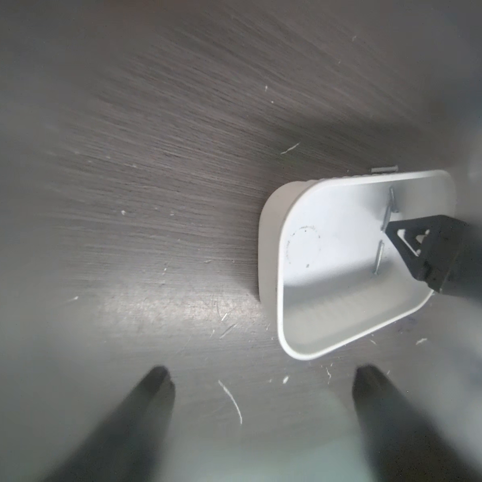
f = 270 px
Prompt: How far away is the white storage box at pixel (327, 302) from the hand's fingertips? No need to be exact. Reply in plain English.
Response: Straight-line range from the fingertips to the white storage box: 24 centimetres.

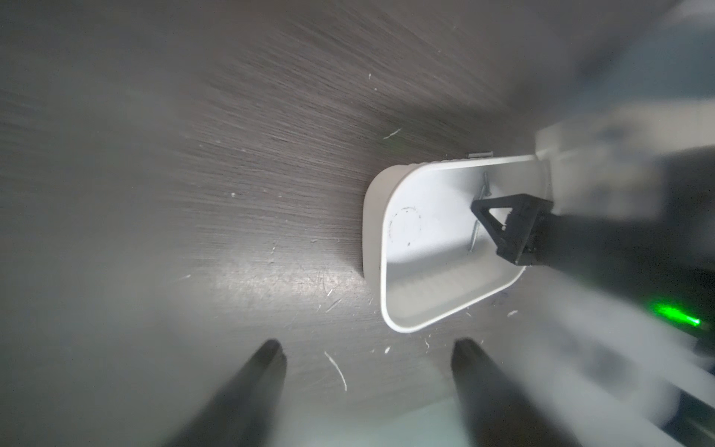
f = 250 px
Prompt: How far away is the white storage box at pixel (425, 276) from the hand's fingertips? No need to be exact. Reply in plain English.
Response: Straight-line range from the fingertips to the white storage box: 23 centimetres.

